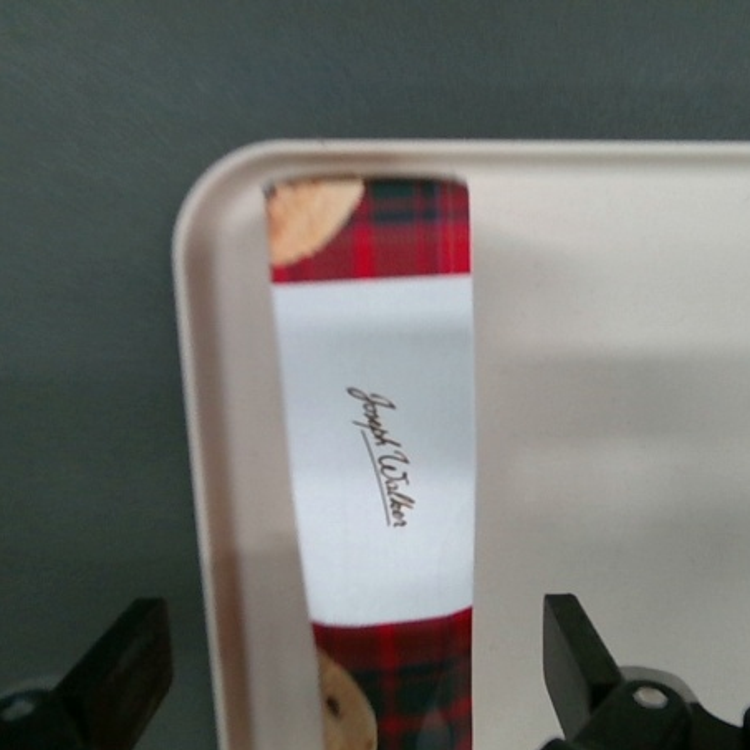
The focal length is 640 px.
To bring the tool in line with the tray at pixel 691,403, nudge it right.
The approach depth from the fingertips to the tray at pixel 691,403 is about 2 inches.
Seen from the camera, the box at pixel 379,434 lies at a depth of 7 inches.
